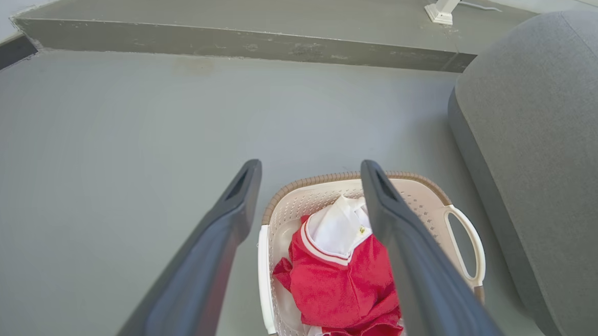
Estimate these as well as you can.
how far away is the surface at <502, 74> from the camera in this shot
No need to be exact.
Looks like 42 centimetres.

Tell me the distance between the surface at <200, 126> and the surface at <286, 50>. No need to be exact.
I'd say 27 centimetres.

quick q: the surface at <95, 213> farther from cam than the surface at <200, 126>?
No.

